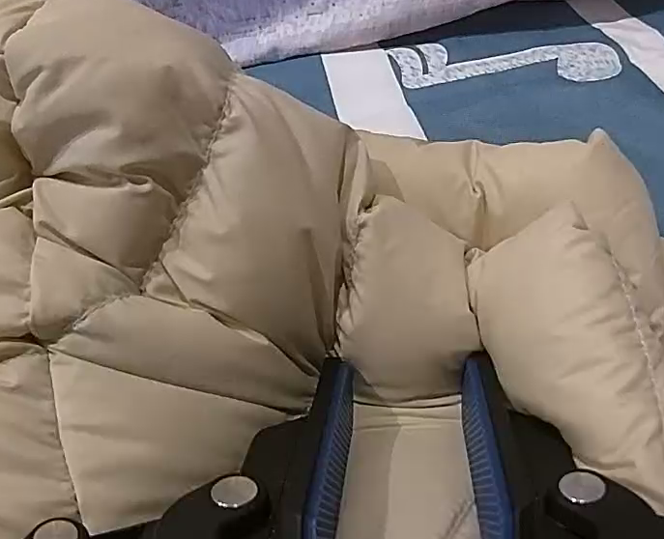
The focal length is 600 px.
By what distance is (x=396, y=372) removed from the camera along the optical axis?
0.378 ft

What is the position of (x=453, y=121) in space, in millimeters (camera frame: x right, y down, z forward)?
(45, -56, 217)

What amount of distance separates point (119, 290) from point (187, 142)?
29 mm

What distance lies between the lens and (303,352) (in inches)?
4.44

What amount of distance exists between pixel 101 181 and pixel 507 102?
170 millimetres

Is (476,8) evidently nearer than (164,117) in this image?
No

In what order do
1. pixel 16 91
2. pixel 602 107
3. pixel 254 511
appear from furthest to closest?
pixel 602 107 → pixel 16 91 → pixel 254 511

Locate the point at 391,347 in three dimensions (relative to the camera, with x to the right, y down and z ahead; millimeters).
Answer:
(11, 15, 113)

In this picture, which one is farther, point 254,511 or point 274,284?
point 274,284

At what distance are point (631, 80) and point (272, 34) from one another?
0.165 metres

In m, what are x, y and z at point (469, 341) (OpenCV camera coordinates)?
(0.026, 0.014, 0.112)

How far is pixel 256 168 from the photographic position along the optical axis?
105 mm

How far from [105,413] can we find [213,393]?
0.064 feet

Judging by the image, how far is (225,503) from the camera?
0.078 meters

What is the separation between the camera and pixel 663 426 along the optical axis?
0.290 feet

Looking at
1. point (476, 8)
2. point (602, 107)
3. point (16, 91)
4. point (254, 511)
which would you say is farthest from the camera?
point (476, 8)

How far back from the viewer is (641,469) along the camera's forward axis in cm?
8.4

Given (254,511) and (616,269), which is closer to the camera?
(254,511)

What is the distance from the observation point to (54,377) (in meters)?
0.097

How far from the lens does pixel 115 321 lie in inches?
3.82

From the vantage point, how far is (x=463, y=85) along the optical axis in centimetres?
23.1

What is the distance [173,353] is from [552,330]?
65mm

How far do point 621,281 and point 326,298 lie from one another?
2.19 inches
